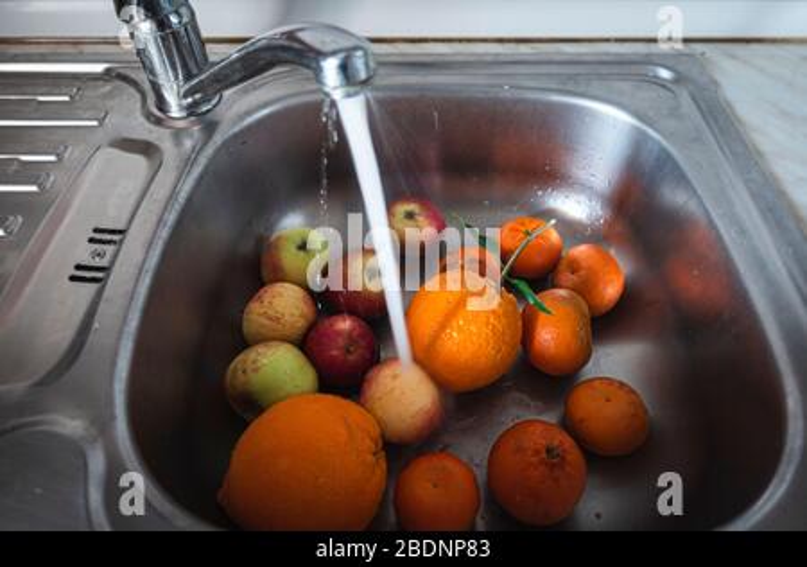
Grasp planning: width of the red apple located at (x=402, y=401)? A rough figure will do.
The red apple located at (x=402, y=401) is roughly 53 mm across.
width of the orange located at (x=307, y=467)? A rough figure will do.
A gripper closing on the orange located at (x=307, y=467) needs an opening of about 88 mm.
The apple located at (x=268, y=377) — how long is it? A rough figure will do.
The longest side of the apple located at (x=268, y=377) is approximately 54 mm.
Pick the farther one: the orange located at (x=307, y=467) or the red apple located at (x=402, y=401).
Comparing how far the orange located at (x=307, y=467) and the red apple located at (x=402, y=401) are from the camera, the farther is the red apple.
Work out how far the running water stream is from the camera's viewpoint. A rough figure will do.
The image puts the running water stream at a depth of 485 mm.
